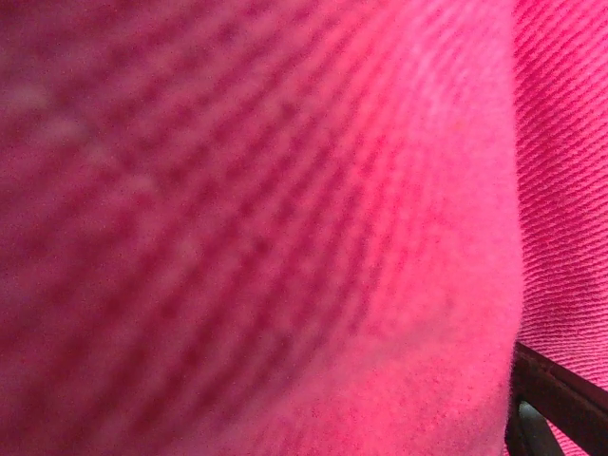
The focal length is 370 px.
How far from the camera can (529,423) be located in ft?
0.267

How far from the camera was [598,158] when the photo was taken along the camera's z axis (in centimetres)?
8.2

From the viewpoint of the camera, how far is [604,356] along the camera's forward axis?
9.7 centimetres

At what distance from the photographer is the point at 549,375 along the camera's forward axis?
0.072 meters

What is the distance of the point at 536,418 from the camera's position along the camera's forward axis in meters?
0.082

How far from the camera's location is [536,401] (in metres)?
0.076

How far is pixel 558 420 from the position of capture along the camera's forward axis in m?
0.069

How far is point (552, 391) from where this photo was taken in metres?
0.070
